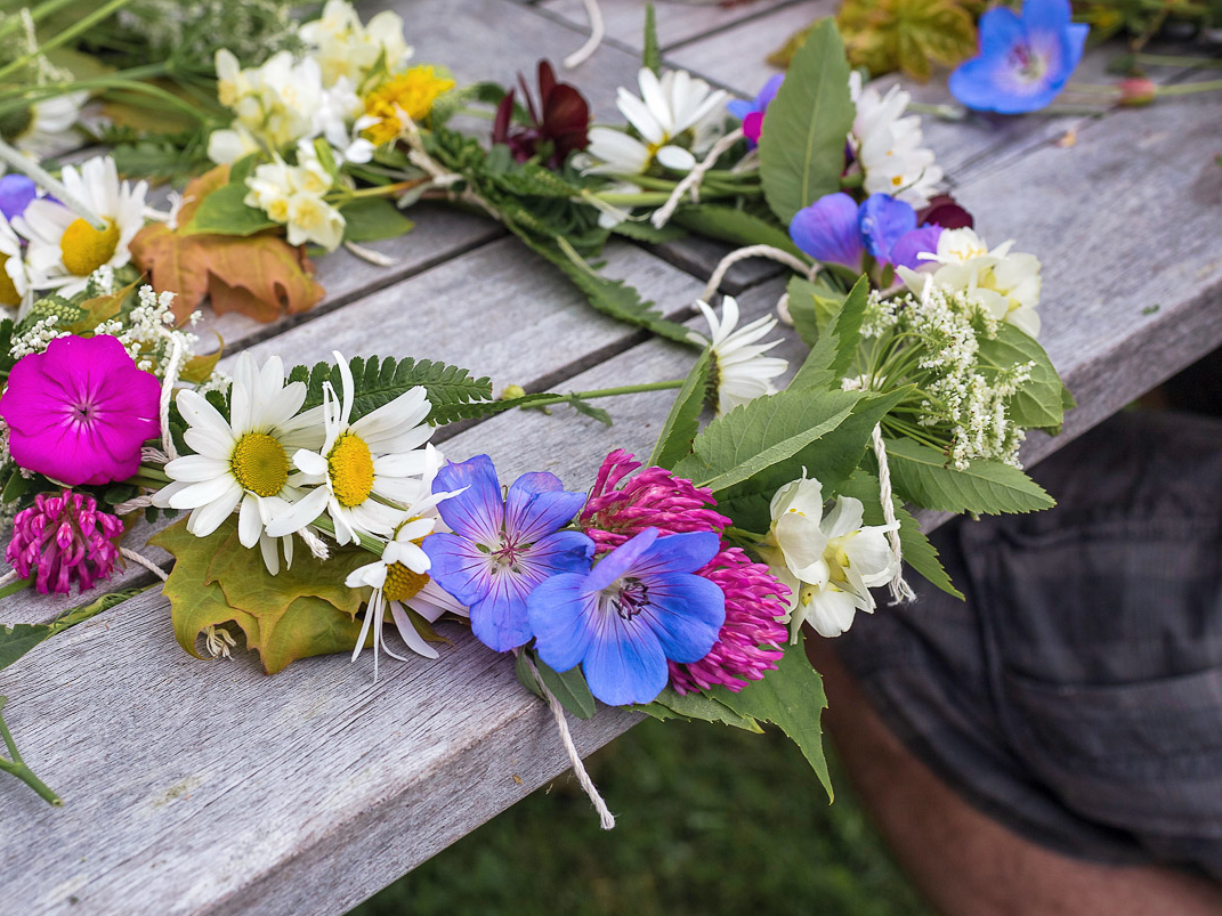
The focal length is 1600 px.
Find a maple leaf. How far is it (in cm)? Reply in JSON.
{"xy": [259, 596], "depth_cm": 35.4}
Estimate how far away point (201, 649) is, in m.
0.355
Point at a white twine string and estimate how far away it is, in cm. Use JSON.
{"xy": [572, 752], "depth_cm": 34.0}
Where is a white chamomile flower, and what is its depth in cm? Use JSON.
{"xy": [245, 458], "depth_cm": 35.0}
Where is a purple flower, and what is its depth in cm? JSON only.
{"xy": [502, 544], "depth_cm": 35.3}
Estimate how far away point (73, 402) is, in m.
0.367
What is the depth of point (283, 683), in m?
0.350
